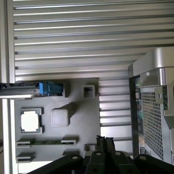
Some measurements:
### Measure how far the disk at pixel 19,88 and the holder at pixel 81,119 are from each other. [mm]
187 mm

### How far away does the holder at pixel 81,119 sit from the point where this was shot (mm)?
365 mm

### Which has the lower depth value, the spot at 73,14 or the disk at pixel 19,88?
the disk at pixel 19,88

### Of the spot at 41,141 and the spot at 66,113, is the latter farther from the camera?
no

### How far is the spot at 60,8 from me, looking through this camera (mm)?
385 mm

